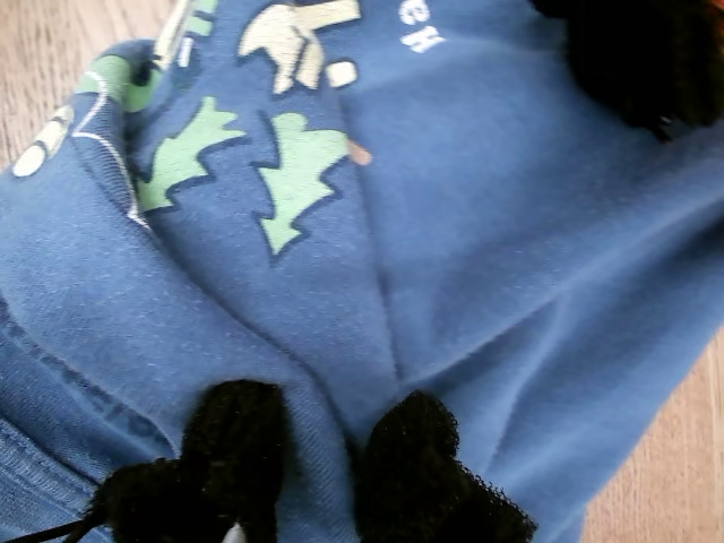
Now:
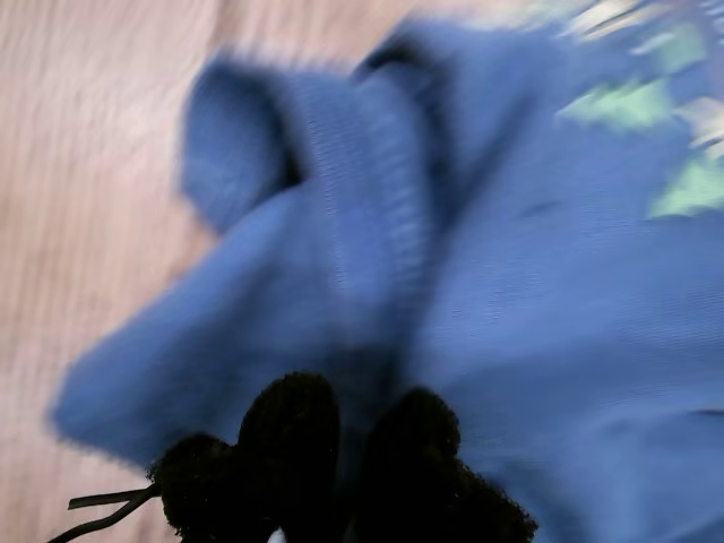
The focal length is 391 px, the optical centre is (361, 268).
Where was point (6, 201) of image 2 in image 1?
out of view
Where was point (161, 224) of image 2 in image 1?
out of view
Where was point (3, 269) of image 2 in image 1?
out of view
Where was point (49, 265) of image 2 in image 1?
out of view
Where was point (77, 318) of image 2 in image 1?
out of view
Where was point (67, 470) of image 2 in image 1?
out of view
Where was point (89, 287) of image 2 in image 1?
out of view
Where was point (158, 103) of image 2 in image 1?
out of view
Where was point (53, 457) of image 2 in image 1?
out of view
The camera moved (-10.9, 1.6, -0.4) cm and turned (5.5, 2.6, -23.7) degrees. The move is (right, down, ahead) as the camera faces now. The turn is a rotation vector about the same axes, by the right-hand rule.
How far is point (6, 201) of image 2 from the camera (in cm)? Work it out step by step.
Match in image 1: out of view, so can't triangulate
Depth by eye: about 11.4 cm
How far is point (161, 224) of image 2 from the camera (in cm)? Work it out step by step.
Match in image 1: out of view, so can't triangulate
Depth by eye: about 12.1 cm
